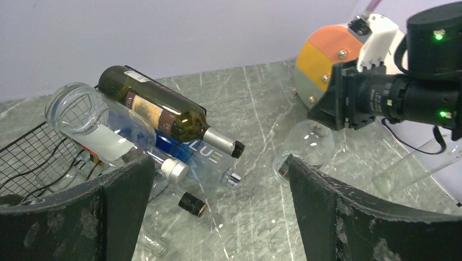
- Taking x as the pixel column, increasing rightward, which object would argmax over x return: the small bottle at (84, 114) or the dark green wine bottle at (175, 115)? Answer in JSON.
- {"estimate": "the dark green wine bottle"}
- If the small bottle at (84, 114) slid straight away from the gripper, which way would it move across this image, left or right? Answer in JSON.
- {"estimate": "left"}
